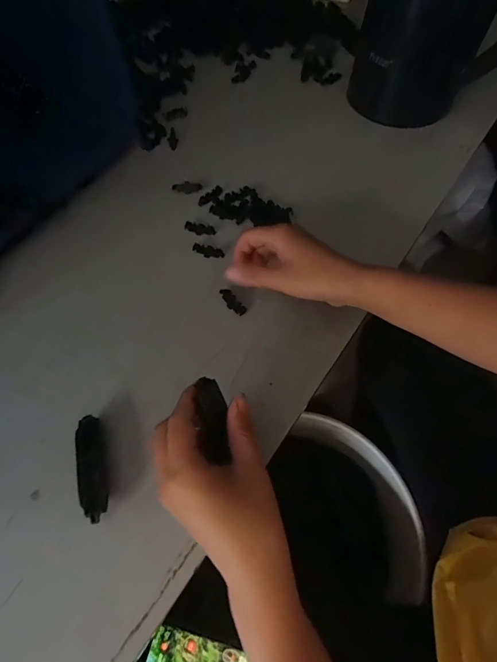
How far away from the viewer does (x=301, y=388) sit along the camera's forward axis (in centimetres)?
34.3

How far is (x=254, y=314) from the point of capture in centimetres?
37.7

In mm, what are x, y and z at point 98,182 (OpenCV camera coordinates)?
(-187, -186, 472)

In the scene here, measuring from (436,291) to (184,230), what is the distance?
276 mm

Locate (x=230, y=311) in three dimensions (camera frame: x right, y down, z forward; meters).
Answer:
(-0.018, -0.019, 0.380)

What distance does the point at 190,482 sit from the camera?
0.22 m

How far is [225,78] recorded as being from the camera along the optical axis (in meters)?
0.60

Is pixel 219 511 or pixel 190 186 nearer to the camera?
pixel 219 511

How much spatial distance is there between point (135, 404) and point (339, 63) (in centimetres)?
63.1

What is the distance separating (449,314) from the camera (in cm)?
30.9

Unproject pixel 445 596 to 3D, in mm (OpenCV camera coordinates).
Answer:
(194, 261, 372)

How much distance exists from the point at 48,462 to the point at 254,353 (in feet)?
0.65

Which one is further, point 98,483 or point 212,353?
point 212,353

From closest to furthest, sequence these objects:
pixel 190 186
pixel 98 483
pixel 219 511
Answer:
1. pixel 219 511
2. pixel 98 483
3. pixel 190 186

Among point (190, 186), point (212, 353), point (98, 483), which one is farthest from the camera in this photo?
point (190, 186)

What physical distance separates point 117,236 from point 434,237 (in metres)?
0.92

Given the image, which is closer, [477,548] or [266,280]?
[266,280]

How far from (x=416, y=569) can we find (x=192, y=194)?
54.5 cm

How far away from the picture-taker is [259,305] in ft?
1.25

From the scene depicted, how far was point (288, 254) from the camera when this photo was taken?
32.9 cm

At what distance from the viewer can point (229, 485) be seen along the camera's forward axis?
23.1 centimetres

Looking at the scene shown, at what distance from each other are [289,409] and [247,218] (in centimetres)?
23.3

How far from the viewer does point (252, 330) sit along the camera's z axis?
14.60 inches
